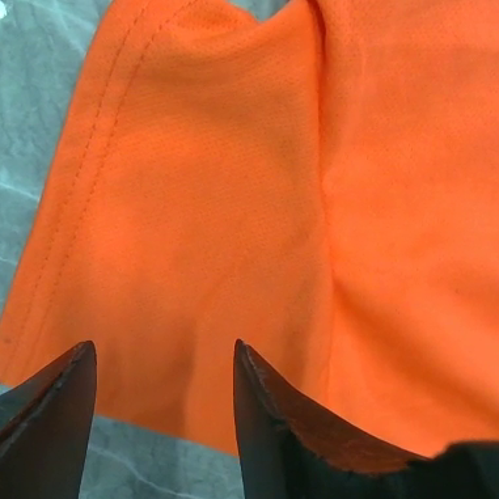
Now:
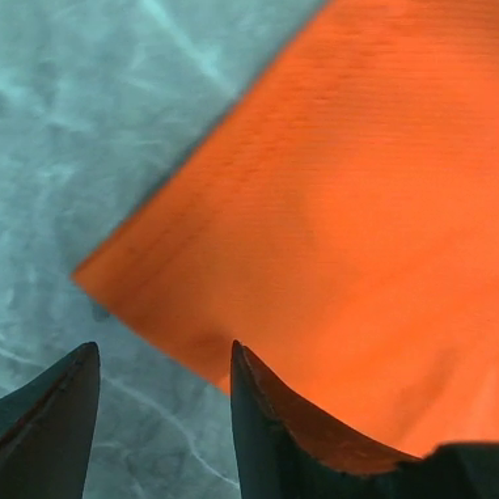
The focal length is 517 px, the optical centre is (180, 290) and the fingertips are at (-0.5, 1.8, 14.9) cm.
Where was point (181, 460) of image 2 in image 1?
[132, 488]
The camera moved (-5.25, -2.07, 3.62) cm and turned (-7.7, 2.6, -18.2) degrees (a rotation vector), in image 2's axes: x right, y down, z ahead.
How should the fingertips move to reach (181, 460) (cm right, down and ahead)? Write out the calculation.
Same point in image 1: (132, 488)
Lens distortion: small
Corrected for the turn = (132, 488) rotated by (7.7, -2.6, 18.2) degrees = (64, 387)
Shift in x = 64 - 181 = -117 px
Pixels from centre = 64 - 180 = -116 px
Depth = (focal length × move right - pixels from centre × move ahead) / shift = (517 × (-5.25) - (-116) × 3.62) / (-117) = (-2714.25 - (-419.92)) / (-117) = -2294.33 / (-117) = 19.6 cm
Right of the camera = (x - centre x) × depth / focal length = (181 - 180) × 19.6 / 517 = 0.0 cm
Down from the camera = (y - centre y) × depth / focal length = (460 - 290) × 19.6 / 517 = 6.4 cm
From the fingertips = (right, down, depth) - fingertips = (0.0, 6.4, 19.6) - (-0.5, 1.8, 14.9) = (0.5, 4.6, 4.7) cm
Would the fingertips close on that exact spot? no
